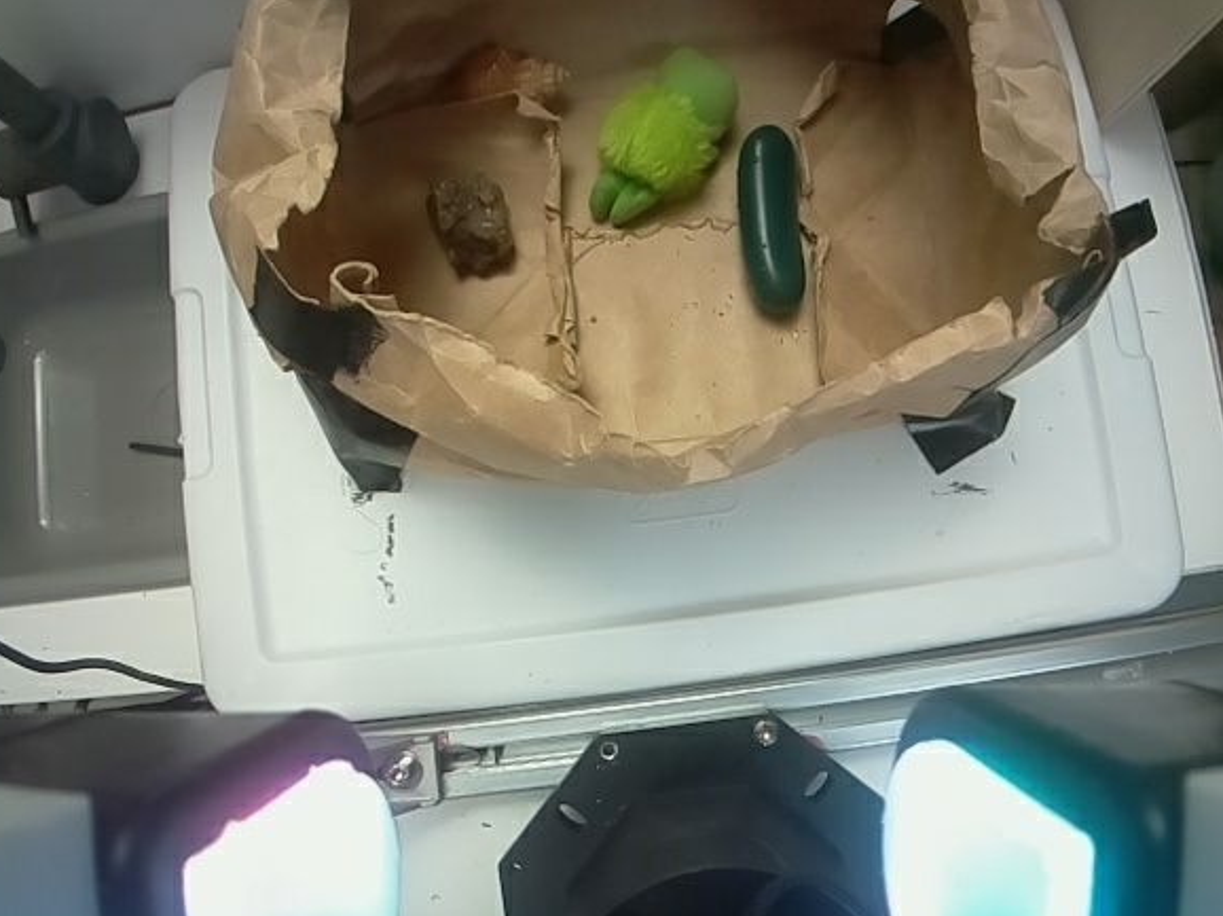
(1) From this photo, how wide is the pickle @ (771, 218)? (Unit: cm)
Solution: 2.4cm
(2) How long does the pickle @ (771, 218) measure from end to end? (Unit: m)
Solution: 0.077m
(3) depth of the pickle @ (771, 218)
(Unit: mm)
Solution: 275mm
